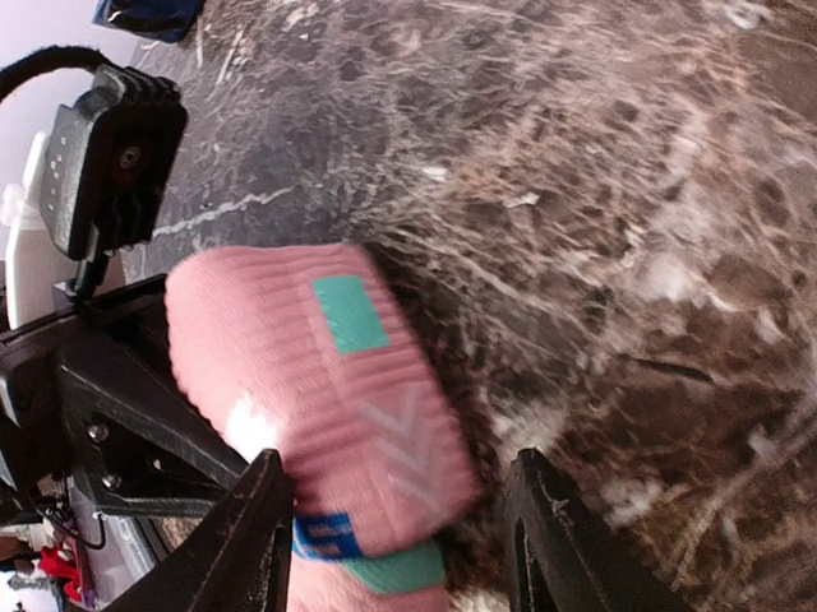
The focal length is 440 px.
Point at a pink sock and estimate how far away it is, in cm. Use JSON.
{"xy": [296, 353], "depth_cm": 10.0}
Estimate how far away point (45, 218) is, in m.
0.098
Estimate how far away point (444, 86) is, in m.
0.119
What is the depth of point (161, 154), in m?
0.109
